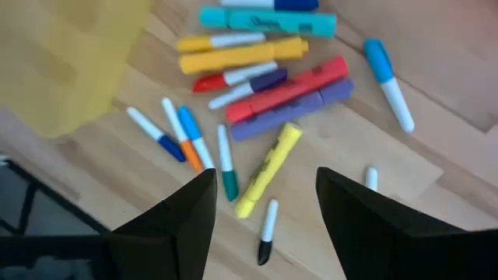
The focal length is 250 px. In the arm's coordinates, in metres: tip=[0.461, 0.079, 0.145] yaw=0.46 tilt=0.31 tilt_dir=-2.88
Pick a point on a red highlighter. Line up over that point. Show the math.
Red highlighter: pixel (289, 89)
Going straight down, the gripper lands at: (303, 116)
Offset right in the image ≈ -0.014 m
Offset up in the image ≈ 0.025 m
Image right, in the arm's axes = (cos(yaw), sin(yaw)) = (cos(0.46), sin(0.46)) = (0.896, 0.444)
Image up, in the arm's axes = (-sin(yaw), cos(yaw)) = (-0.444, 0.896)
Move = offset right * image right + offset up * image up = -0.014 * (0.896, 0.444) + 0.025 * (-0.444, 0.896) = (-0.024, 0.016) m
Goal = tip + move = (0.461, 0.079) + (-0.024, 0.016) = (0.437, 0.095) m
Length of the move = sqrt((-0.024)^2 + 0.016^2) = 0.029 m
Lined up before moving (within 0.02 m)? 0.029 >= 0.02, so no
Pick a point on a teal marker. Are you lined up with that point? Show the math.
Teal marker: pixel (268, 22)
Going straight down, the gripper lands at: (303, 116)
Offset right in the image ≈ -0.033 m
Offset up in the image ≈ 0.081 m
Image right, in the arm's axes = (cos(yaw), sin(yaw)) = (cos(0.46), sin(0.46)) = (0.896, 0.444)
Image up, in the arm's axes = (-sin(yaw), cos(yaw)) = (-0.444, 0.896)
Move = offset right * image right + offset up * image up = -0.033 * (0.896, 0.444) + 0.081 * (-0.444, 0.896) = (-0.066, 0.058) m
Goal = tip + move = (0.461, 0.079) + (-0.066, 0.058) = (0.395, 0.137) m
Length of the move = sqrt((-0.066)^2 + 0.058^2) = 0.088 m
Lined up (within 0.02 m)? 0.088 >= 0.02, so no
